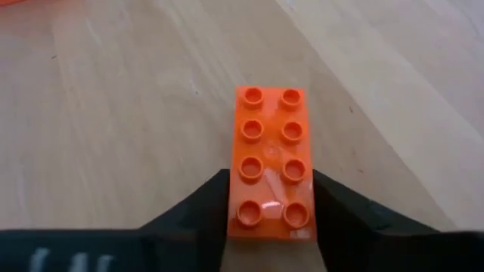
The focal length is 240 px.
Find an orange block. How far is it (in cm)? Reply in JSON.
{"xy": [268, 159], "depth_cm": 9.4}
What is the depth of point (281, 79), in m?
0.120
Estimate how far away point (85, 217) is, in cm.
9.2
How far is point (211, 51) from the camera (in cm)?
12.4
